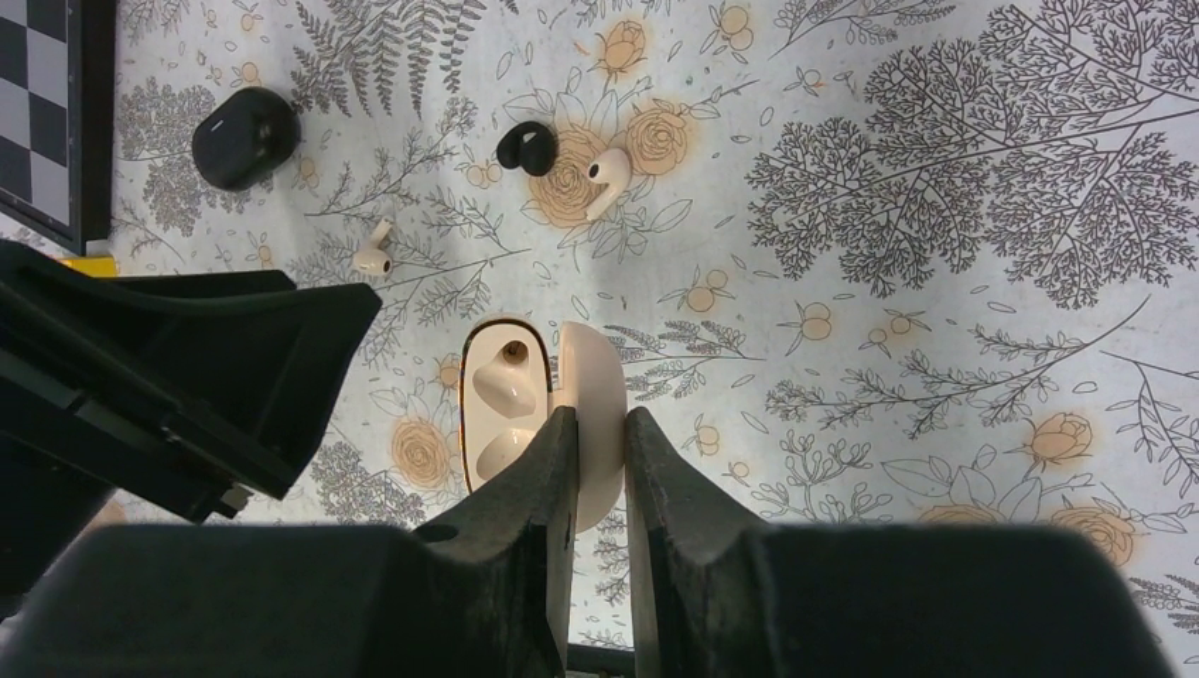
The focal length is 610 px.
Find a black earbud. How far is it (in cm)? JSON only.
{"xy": [526, 149], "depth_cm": 26.0}
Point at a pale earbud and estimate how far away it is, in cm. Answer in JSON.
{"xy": [610, 170], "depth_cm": 24.5}
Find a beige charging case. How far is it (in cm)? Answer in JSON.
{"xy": [505, 399], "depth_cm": 15.5}
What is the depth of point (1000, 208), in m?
0.209
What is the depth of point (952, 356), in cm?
22.4
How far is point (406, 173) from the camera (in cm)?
29.8
